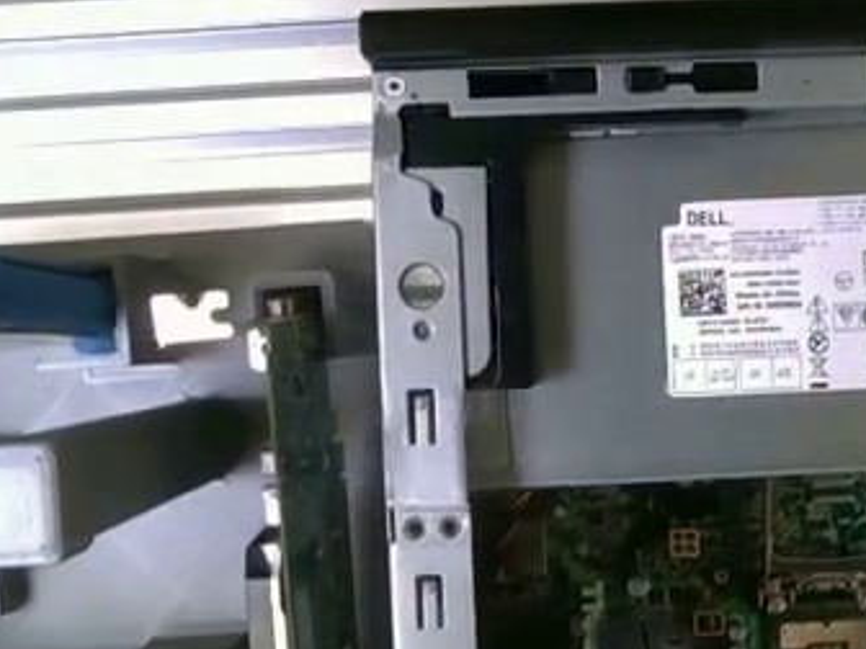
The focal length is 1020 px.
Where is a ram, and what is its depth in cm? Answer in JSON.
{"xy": [310, 531], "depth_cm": 31.9}
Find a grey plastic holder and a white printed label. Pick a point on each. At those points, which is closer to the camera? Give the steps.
Grey plastic holder: at (3, 601), depth ~ 36.3 cm
White printed label: at (841, 294), depth ~ 22.3 cm
Comparison: 22.3 < 36.3
Answer: white printed label
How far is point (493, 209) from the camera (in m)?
0.209
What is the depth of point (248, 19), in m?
0.374
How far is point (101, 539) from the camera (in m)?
0.371
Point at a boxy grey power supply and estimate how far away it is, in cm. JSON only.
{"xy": [594, 315], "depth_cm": 22.2}
